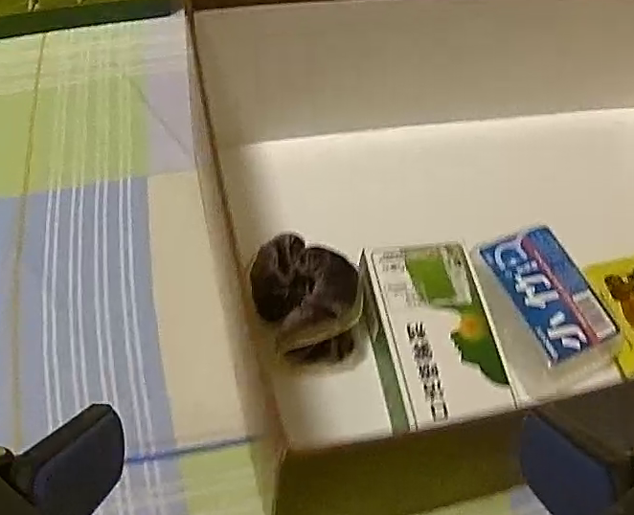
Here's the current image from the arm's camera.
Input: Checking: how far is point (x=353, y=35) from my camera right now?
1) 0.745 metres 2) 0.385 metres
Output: 2)
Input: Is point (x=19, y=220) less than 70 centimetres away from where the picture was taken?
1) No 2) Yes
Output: 2)
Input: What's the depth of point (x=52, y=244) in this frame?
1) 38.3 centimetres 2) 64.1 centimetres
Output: 1)
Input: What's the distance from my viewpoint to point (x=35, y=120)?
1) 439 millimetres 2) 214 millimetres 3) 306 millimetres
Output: 1)
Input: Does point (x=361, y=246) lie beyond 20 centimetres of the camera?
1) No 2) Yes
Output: 2)
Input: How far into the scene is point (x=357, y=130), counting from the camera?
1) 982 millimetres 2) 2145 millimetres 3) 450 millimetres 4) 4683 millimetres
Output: 3)
